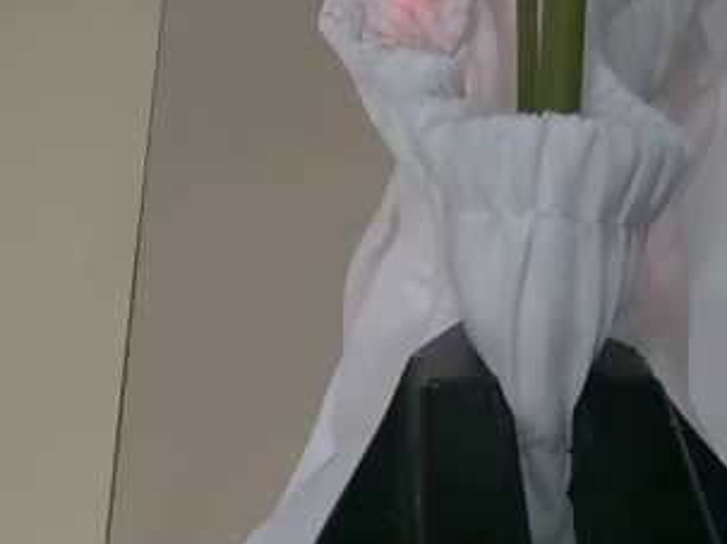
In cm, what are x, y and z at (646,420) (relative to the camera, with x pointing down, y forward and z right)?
(1.1, 6.7, 2.1)

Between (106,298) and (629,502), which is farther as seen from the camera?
(106,298)

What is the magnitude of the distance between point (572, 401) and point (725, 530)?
0.047 ft

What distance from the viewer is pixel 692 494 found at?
0.063 metres

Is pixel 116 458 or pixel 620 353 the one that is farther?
pixel 116 458

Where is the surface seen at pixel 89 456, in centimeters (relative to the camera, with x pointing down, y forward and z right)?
(6.4, 32.8, -9.3)

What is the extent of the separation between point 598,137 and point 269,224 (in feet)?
0.916

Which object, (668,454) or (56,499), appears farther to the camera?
(56,499)

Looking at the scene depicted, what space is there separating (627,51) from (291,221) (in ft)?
0.797

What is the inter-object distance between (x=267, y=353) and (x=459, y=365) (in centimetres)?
24.5

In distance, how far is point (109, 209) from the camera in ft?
1.288

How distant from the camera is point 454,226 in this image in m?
0.078

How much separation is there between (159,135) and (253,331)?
0.397ft

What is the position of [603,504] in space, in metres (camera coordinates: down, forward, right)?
(0.016, 0.063, 0.016)

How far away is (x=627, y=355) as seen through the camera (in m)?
0.074

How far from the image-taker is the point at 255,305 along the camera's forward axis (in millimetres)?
328

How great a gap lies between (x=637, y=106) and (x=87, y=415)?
0.287 m

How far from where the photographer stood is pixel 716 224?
252mm

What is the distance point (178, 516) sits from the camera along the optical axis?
11.76 inches

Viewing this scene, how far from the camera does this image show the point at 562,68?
0.090m

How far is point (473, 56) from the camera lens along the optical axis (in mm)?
116
